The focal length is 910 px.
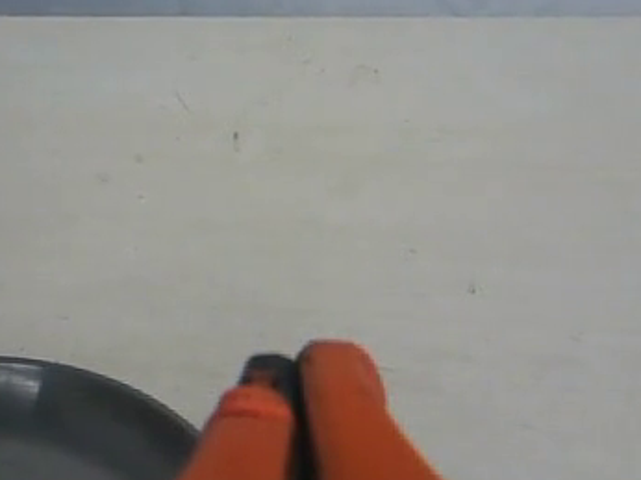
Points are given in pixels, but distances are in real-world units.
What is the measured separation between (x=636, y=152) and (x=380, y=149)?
140mm

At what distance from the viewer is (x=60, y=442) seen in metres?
0.344

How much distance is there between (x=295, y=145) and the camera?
517 millimetres

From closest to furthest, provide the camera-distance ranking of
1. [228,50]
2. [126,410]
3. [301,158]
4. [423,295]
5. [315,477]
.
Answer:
[315,477] → [126,410] → [423,295] → [301,158] → [228,50]

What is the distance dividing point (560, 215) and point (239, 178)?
167mm

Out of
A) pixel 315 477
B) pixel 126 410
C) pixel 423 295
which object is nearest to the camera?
pixel 315 477

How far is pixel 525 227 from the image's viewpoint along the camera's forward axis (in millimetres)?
456

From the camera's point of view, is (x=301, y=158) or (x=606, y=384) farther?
(x=301, y=158)

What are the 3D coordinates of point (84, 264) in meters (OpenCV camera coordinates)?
(-0.112, 0.011, 0.432)

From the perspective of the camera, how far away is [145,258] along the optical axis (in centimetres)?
43.6

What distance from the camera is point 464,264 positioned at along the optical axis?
1.419ft

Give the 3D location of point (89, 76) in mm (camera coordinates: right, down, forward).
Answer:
(-150, -106, 584)

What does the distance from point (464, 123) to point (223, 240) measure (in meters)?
0.172

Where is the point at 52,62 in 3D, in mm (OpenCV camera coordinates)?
(-179, -119, 601)

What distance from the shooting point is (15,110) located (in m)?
0.549

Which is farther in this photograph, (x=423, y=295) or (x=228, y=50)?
(x=228, y=50)

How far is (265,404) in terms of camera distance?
0.099 meters

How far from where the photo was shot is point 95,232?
1.482 feet

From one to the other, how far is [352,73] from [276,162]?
115mm

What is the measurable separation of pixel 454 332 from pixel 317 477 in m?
0.312

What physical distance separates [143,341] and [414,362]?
11.5cm

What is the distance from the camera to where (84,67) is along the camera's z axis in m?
0.596

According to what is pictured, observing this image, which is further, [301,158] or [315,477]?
[301,158]
